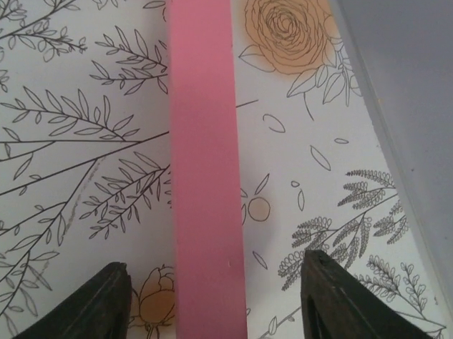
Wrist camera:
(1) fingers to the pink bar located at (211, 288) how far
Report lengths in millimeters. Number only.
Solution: 18
